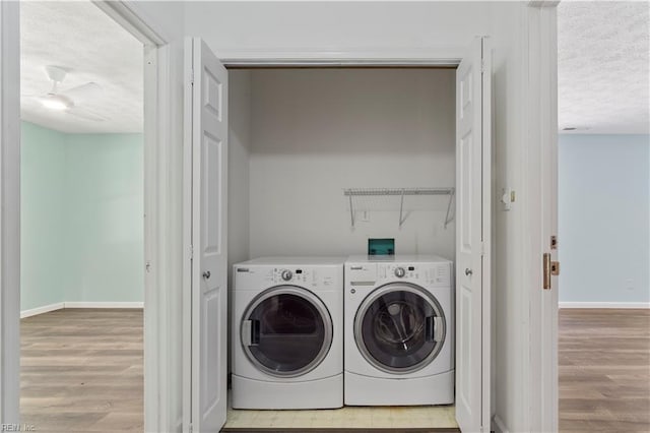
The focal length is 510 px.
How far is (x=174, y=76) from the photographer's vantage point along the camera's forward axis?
2.39 meters

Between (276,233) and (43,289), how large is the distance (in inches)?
153

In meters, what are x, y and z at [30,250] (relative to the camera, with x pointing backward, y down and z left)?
(-5.93, 0.40, 3.42)

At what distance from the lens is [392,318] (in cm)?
295

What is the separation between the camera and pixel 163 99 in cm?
232

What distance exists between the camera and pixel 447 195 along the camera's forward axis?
3770mm

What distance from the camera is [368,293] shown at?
293 cm

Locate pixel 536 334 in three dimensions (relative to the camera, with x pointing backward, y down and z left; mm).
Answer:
(-2088, 484, -867)

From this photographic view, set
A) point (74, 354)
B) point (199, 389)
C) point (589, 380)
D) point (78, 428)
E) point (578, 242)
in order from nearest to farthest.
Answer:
point (199, 389), point (78, 428), point (589, 380), point (74, 354), point (578, 242)

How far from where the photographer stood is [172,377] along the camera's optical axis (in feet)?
7.89

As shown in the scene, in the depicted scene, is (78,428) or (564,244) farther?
(564,244)

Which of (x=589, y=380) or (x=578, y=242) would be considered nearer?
(x=589, y=380)

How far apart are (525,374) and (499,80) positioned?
1.37 m

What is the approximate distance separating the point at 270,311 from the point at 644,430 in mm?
2073

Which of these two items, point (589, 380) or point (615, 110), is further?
point (615, 110)

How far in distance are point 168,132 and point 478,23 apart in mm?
1661

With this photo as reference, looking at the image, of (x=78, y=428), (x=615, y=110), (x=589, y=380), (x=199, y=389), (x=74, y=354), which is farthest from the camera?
(x=615, y=110)

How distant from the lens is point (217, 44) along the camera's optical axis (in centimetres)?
265

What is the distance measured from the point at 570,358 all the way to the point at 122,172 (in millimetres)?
5415

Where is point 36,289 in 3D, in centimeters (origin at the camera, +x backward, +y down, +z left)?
(-603, 86, 342)

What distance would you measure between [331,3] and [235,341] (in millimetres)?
1927

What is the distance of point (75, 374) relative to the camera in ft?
11.9

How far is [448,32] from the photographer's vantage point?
263cm
